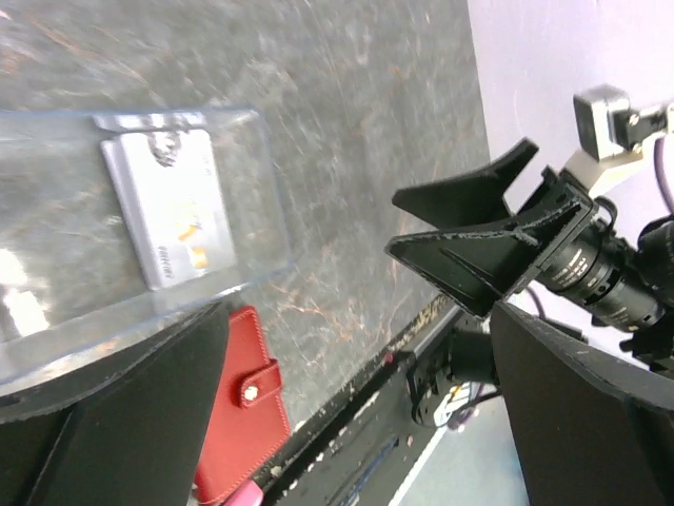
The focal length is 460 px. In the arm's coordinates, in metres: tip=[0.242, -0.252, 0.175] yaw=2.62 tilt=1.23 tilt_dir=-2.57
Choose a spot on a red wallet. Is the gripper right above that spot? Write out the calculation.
Red wallet: pixel (246, 434)
Where the gripper would land: (117, 309)
Offset right in the image ≈ 0.083 m
Offset up in the image ≈ -0.083 m
Image right, in the arm's axes = (cos(yaw), sin(yaw)) = (cos(2.62), sin(2.62)) = (-0.867, 0.498)
Image up, in the arm's axes = (-sin(yaw), cos(yaw)) = (-0.498, -0.867)
Move = offset right · image right + offset up · image up = 0.083 · (-0.867, 0.498) + (-0.083) · (-0.498, -0.867) = (-0.031, 0.113) m
Goal = tip + move = (0.242, -0.252) + (-0.031, 0.113) = (0.211, -0.139) m
Length of the move = √((-0.031)² + 0.113²) = 0.117 m
Lined up (within 0.02 m)? 0.117 ≥ 0.02, so no
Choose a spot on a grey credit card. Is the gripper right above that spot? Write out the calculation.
Grey credit card: pixel (160, 162)
Where the gripper would land: (117, 309)
Offset right in the image ≈ 0.010 m
Offset up in the image ≈ 0.082 m
Image right, in the arm's axes = (cos(yaw), sin(yaw)) = (cos(2.62), sin(2.62)) = (-0.867, 0.498)
Image up, in the arm's axes = (-sin(yaw), cos(yaw)) = (-0.498, -0.867)
Move = offset right · image right + offset up · image up = 0.010 · (-0.867, 0.498) + 0.082 · (-0.498, -0.867) = (-0.050, -0.066) m
Goal = tip + move = (0.242, -0.252) + (-0.050, -0.066) = (0.192, -0.318) m
Length of the move = √((-0.050)² + (-0.066)²) = 0.083 m
Lined up (within 0.02 m)? 0.083 ≥ 0.02, so no
